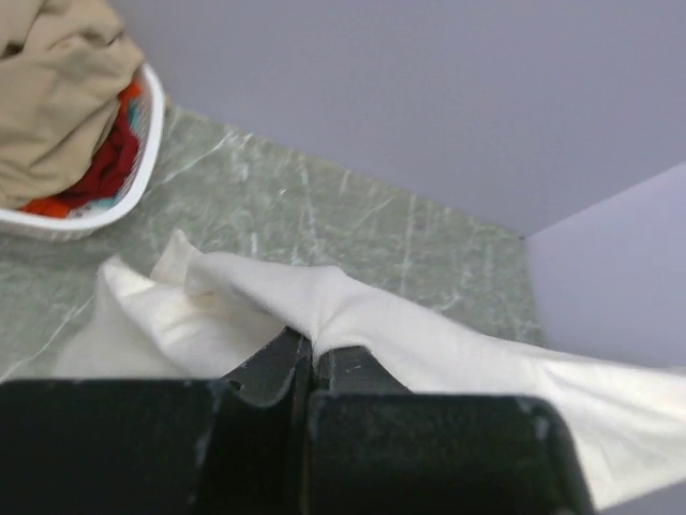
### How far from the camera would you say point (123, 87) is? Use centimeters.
I'd estimate 41.9 cm.

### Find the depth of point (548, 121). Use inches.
I'd say 25.4 in.

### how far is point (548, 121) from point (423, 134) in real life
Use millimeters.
Roughly 192 mm.

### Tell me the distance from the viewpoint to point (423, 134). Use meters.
I'd estimate 0.660 m.

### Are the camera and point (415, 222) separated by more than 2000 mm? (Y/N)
N

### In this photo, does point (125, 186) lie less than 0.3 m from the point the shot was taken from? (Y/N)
N

